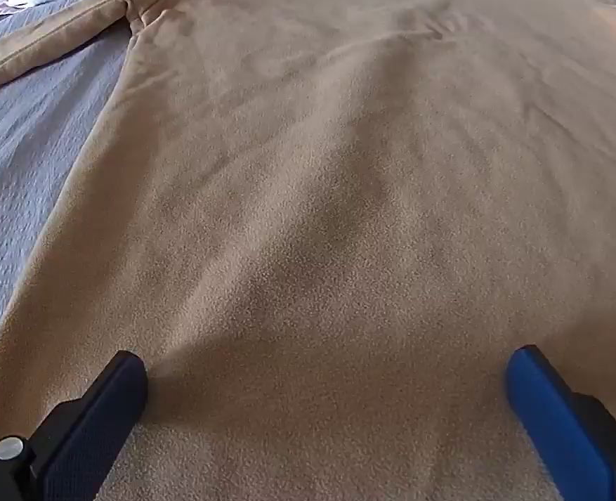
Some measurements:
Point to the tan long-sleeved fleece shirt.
<329, 168>

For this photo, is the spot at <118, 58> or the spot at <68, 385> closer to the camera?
spot at <68, 385>

